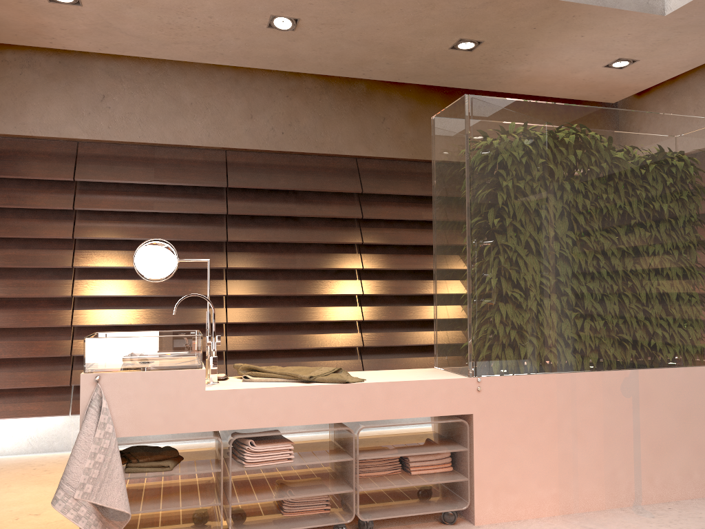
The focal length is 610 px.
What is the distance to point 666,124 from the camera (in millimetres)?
2895

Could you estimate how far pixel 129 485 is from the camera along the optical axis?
2.47m

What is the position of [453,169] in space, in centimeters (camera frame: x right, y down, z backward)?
(45, -42, -271)

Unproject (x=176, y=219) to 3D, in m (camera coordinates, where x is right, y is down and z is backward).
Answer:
(-1.21, -0.31, -4.21)

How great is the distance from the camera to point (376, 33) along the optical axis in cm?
362

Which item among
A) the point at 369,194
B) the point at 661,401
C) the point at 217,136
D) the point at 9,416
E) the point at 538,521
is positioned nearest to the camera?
the point at 538,521

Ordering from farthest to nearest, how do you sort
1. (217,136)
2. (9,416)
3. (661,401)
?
(217,136), (9,416), (661,401)

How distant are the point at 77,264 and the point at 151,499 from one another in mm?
2145

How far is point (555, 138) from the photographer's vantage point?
2.72 metres

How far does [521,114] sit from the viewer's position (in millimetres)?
2677

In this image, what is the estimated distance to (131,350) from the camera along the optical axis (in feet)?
7.19

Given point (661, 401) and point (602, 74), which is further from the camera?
point (602, 74)

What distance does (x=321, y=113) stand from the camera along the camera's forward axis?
4.54 m

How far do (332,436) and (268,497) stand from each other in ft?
1.47

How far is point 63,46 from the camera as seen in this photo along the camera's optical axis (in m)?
3.78

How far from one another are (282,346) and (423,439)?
1.80 meters

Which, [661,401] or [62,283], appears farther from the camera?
[62,283]

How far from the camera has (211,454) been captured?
8.10 feet

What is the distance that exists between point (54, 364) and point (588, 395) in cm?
322

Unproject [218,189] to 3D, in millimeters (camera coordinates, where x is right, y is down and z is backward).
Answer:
(-947, -528, -4319)

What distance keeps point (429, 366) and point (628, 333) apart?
6.57 feet

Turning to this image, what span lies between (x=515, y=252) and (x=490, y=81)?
7.37 feet
